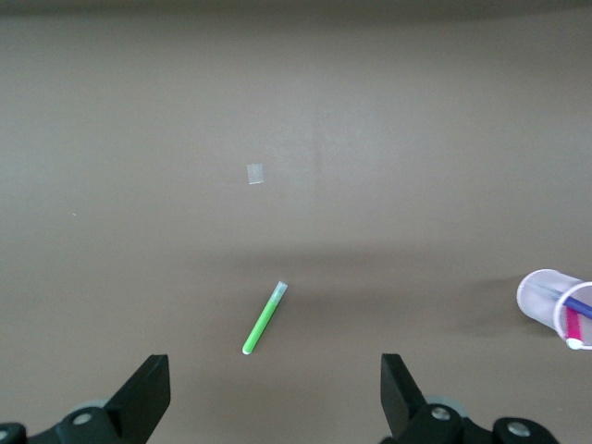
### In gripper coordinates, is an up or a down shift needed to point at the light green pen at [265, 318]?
The gripper should go down.

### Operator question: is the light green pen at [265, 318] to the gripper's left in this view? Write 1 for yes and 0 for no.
1

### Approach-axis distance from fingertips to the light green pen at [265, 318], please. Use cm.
40.3 centimeters from the fingertips.

